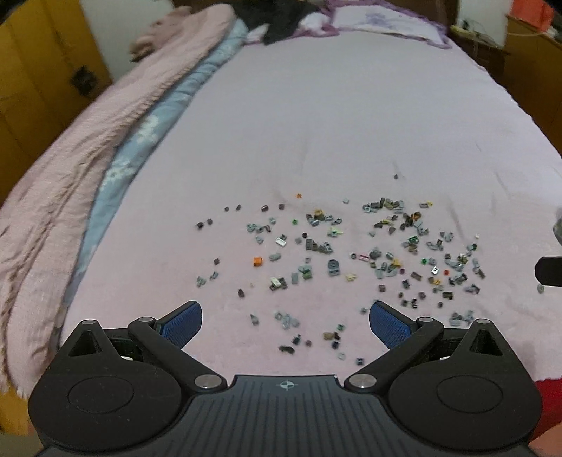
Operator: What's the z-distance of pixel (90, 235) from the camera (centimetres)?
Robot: Roughly 47.5 centimetres
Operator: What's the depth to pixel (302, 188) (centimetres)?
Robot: Roughly 48.1 centimetres
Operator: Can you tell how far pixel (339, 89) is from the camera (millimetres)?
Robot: Roughly 702 millimetres
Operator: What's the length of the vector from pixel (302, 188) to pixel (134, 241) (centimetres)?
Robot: Roughly 35.7 centimetres
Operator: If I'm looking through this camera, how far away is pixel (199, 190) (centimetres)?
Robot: Roughly 52.2 centimetres
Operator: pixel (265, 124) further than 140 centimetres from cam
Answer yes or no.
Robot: No
